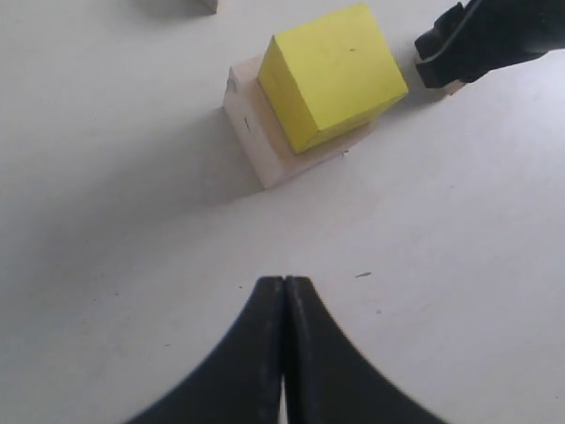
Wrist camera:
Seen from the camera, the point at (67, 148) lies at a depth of 351 mm.
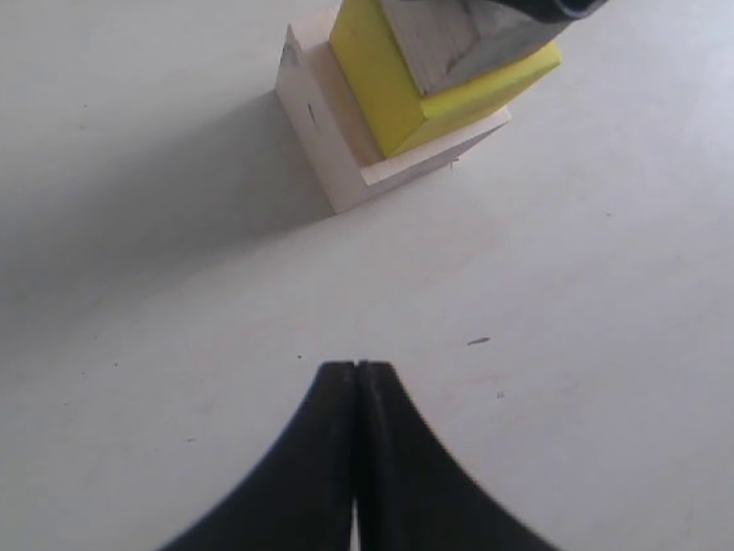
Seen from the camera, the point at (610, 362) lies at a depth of 384 mm.
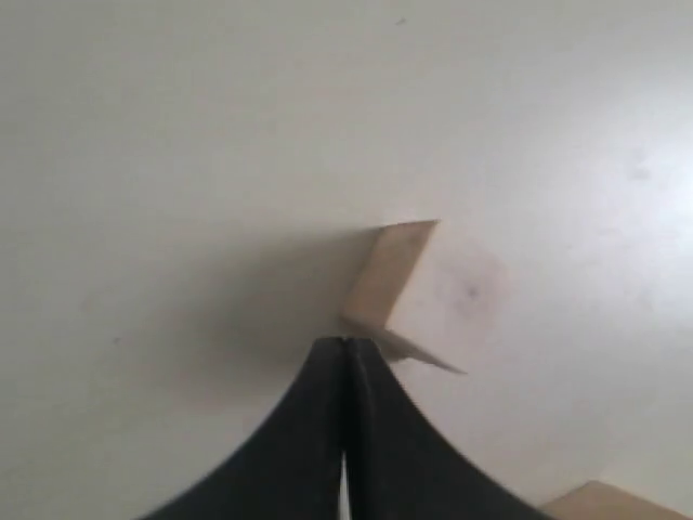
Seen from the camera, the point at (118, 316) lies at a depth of 174 mm.
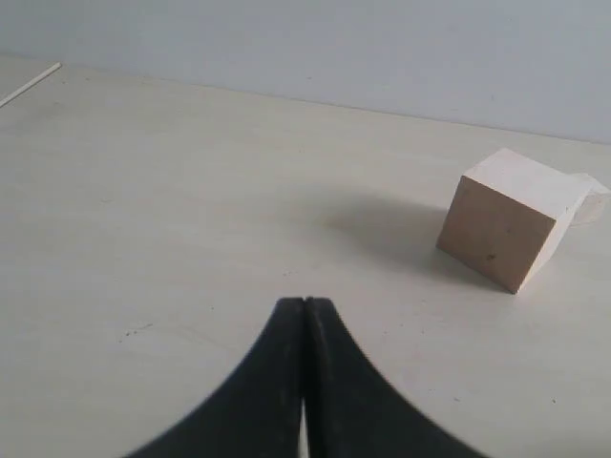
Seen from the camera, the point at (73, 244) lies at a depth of 381 mm.
